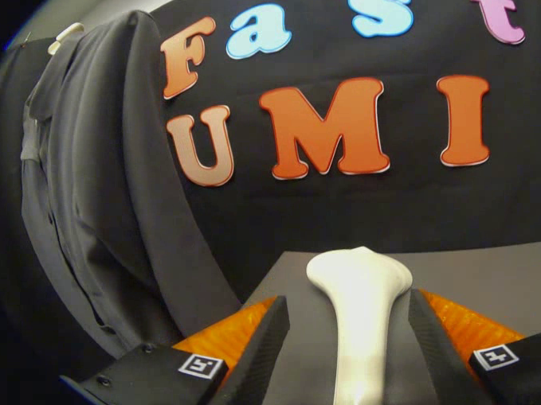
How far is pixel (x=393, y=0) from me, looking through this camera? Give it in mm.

510 millimetres

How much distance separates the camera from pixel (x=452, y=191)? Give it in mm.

670 millimetres

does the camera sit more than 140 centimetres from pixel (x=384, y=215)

no

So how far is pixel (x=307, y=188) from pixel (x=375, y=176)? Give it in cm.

22.0 centimetres

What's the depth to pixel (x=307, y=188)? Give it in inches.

32.4 inches

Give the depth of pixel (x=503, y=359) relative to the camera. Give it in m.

0.045 metres

